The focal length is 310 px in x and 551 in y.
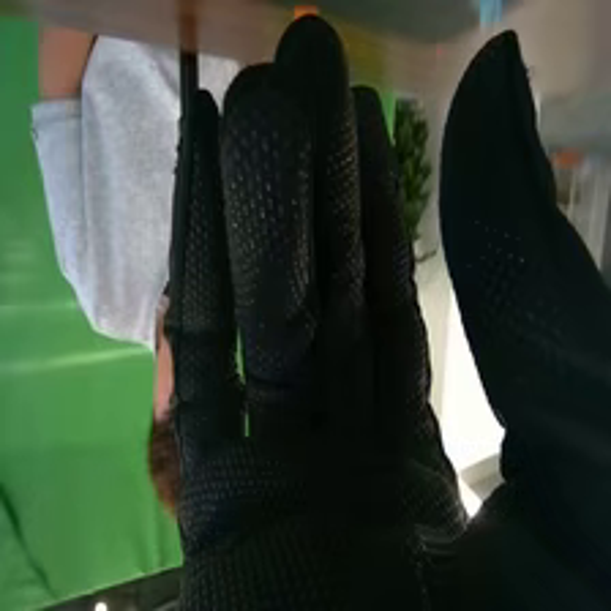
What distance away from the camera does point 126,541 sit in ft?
4.923

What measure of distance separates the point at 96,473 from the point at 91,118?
1.184 metres

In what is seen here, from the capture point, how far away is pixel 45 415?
1.288 meters

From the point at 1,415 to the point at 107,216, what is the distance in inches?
42.68

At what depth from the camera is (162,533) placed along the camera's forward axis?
155.9cm

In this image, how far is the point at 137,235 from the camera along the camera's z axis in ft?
2.100

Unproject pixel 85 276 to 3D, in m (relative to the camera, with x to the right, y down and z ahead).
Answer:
(-0.467, -0.031, 0.642)

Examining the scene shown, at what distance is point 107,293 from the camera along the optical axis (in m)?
0.656

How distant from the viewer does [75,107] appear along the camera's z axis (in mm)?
578

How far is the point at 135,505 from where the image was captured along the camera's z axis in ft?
4.875

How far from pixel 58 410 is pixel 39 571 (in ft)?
1.467

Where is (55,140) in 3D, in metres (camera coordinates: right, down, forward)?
(-0.480, -0.174, 0.580)

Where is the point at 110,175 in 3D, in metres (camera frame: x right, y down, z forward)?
(-0.391, -0.142, 0.604)

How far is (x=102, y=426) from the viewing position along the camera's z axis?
1.373m

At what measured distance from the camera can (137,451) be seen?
1446 millimetres

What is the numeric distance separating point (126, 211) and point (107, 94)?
0.416ft
